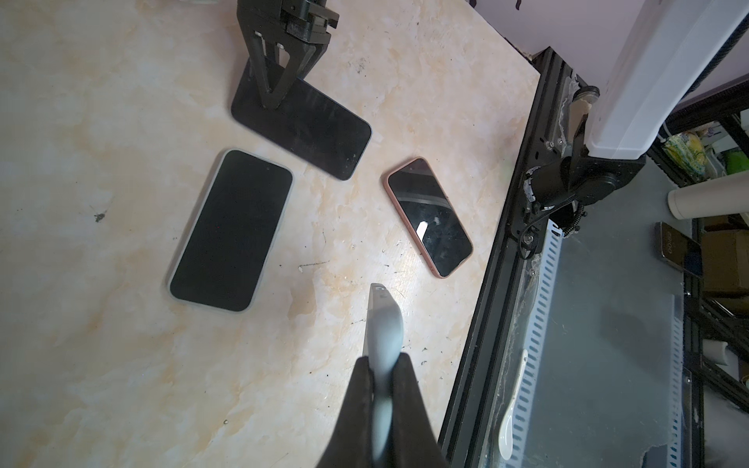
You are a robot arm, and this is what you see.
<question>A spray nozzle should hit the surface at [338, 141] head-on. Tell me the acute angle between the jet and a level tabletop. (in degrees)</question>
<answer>89 degrees</answer>
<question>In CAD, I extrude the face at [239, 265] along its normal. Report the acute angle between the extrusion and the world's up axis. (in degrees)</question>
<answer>1 degree</answer>
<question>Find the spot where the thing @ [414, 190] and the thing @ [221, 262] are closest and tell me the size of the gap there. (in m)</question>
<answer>0.114 metres</answer>
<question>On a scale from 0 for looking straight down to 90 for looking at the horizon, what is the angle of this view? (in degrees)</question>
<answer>23 degrees</answer>
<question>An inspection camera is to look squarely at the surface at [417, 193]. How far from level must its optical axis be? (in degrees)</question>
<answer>87 degrees</answer>
